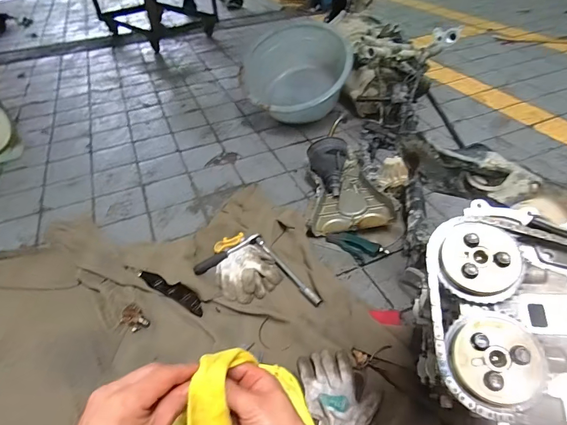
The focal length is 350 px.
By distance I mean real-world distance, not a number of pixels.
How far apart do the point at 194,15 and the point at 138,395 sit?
2.529 metres

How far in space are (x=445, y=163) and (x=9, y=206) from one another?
47.67 inches

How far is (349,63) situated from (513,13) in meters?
1.420

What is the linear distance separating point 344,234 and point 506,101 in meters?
0.902

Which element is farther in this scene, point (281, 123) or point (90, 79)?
point (90, 79)

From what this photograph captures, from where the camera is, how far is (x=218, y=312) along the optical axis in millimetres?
772

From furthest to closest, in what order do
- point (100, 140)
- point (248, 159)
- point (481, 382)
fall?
point (100, 140) → point (248, 159) → point (481, 382)

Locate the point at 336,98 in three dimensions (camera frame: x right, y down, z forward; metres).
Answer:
(0.201, -0.423, 1.310)

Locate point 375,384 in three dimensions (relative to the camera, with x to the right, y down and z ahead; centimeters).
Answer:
(16.8, 31.4, 61.0)

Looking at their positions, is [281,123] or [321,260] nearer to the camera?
[321,260]

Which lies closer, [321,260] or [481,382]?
[481,382]

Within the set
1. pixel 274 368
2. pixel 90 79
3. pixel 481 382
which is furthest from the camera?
pixel 90 79

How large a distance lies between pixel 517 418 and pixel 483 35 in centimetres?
189.3

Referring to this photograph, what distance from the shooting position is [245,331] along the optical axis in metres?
0.732

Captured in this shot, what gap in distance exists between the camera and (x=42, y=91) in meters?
1.655

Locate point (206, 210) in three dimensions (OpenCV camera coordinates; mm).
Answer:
(-226, -3, 1035)

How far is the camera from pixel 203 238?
902 mm

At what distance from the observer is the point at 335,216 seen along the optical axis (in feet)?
3.052

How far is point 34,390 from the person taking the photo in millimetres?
655

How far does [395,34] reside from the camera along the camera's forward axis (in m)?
1.275

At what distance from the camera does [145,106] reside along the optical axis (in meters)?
1.542

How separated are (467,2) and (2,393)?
271.4 centimetres

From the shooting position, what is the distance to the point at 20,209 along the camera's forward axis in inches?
42.08
